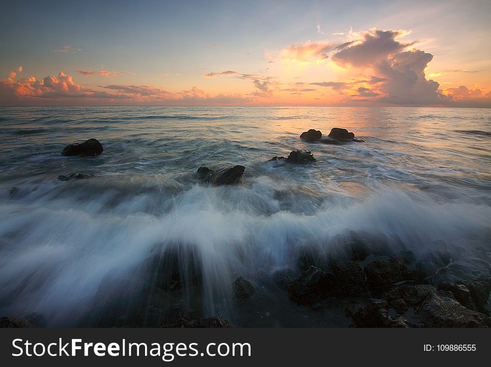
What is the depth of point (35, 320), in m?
3.422
